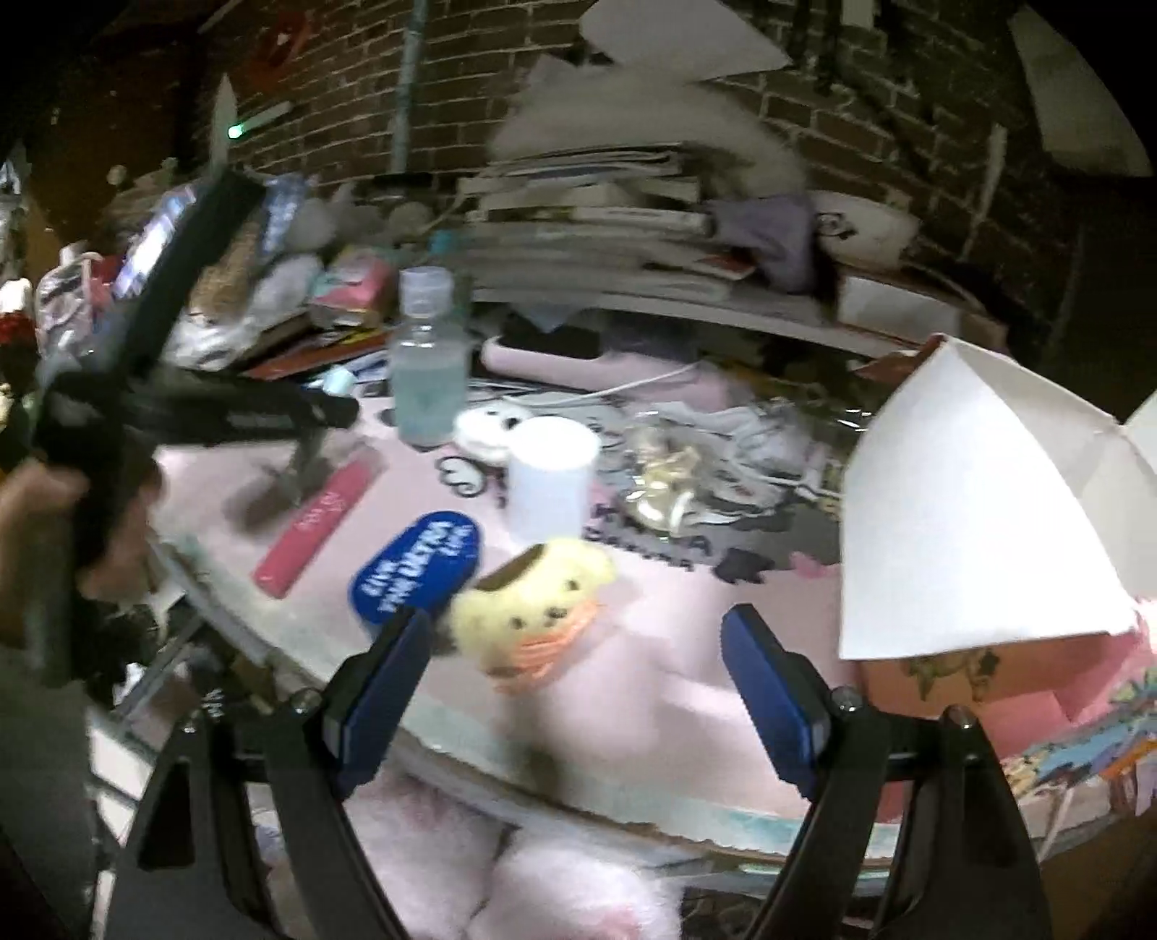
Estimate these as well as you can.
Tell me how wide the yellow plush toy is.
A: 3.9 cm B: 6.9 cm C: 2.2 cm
A
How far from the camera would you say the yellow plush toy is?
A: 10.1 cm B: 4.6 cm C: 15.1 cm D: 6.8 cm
C
